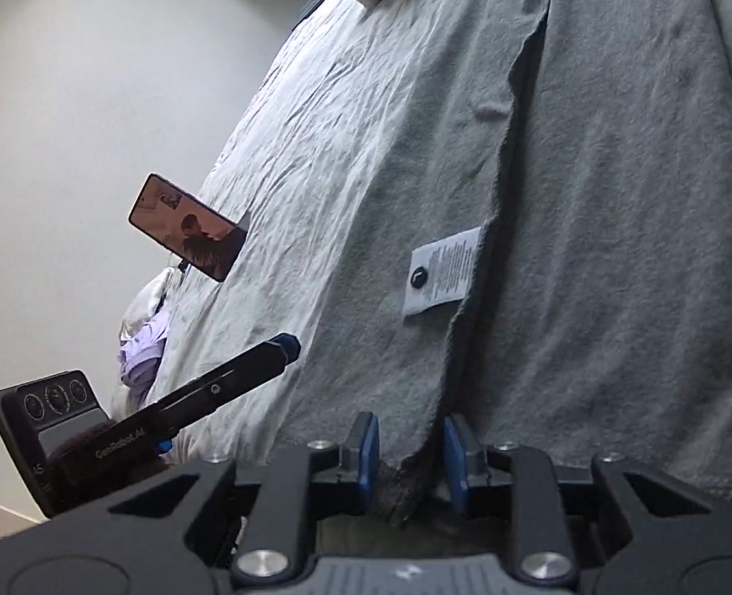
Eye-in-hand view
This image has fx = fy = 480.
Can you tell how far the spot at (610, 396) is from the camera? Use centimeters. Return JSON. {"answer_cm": 11.7}
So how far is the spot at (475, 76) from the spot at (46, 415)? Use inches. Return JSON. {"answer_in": 13.2}
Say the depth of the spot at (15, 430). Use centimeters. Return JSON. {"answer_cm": 22.6}
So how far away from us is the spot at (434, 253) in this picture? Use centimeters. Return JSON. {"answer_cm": 20.1}
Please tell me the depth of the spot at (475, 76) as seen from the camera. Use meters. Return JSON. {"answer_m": 0.257}
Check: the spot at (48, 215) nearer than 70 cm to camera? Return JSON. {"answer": false}
